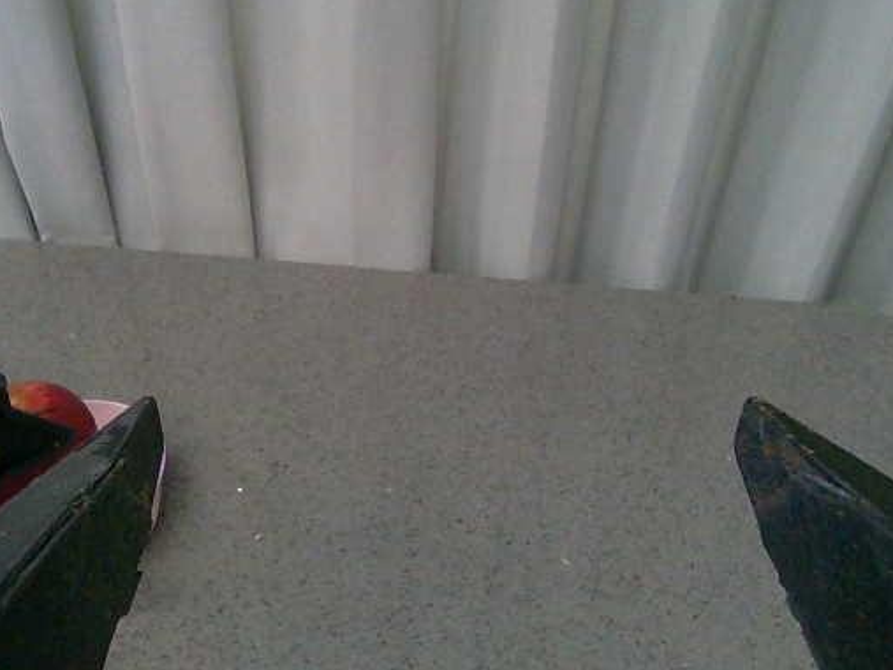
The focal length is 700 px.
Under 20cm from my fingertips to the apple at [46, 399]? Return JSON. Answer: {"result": false}
